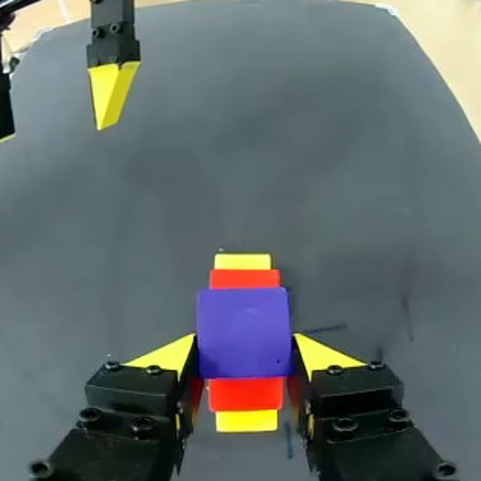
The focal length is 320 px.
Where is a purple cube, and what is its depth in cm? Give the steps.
Pixel: (241, 323)
Edge pixels: (196, 334), (291, 331)
Size in pixels = sqrt((291 - 196)**2 + (334 - 331)**2) = 95 px
True size ~ 3.2 cm
Depth = focal length * true size / size in pixels = 320 * 3.2 / 95 = 10.8 cm
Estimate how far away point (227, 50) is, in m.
0.386
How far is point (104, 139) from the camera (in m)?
0.317
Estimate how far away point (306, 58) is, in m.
0.383
